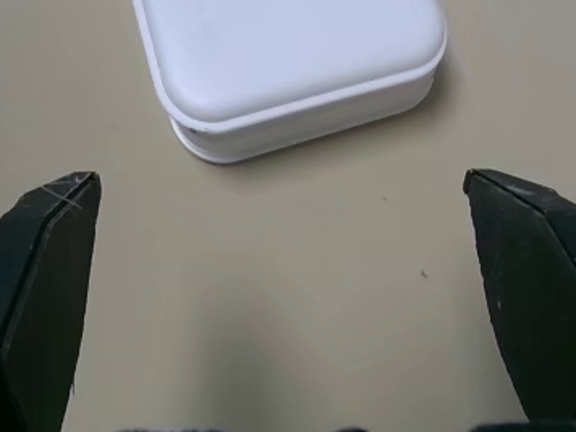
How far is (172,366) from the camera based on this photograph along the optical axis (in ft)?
0.589

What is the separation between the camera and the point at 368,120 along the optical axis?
0.648ft

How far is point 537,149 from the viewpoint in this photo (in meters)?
0.194

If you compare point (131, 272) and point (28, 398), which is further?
point (131, 272)

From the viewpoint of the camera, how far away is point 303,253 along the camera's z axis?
0.188 metres

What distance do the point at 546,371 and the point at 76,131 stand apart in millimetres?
153

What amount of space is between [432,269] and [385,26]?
7.0 centimetres

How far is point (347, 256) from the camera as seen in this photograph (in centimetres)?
18.7

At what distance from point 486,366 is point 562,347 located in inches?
3.55

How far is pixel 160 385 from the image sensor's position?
17.8 centimetres

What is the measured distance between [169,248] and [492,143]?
0.333 ft

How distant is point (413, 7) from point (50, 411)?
14.6 centimetres

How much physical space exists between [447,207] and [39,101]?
132mm

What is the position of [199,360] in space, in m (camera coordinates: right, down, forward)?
(-0.025, 0.040, 0.180)

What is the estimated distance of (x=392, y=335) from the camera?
181 millimetres

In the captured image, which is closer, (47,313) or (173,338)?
(47,313)

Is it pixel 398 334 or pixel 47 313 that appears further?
pixel 398 334

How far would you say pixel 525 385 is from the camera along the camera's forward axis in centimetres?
10.3

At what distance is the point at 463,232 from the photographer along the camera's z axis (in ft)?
0.618

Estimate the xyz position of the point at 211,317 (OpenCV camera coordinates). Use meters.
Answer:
(-0.022, 0.029, 0.183)

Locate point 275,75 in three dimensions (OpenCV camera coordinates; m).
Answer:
(-0.004, -0.039, 0.177)
